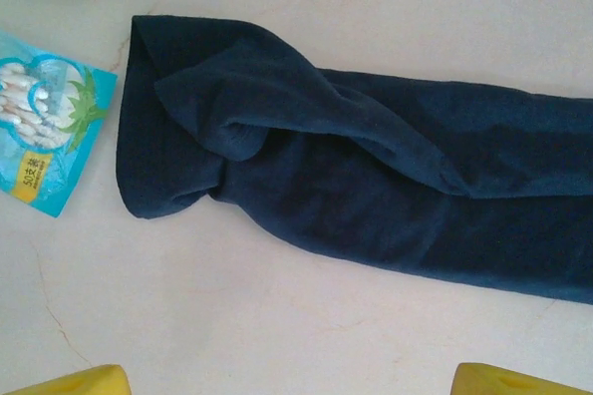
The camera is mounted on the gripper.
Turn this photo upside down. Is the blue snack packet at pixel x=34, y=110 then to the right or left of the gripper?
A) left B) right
B
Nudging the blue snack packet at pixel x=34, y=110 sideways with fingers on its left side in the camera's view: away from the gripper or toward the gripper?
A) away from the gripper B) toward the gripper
B
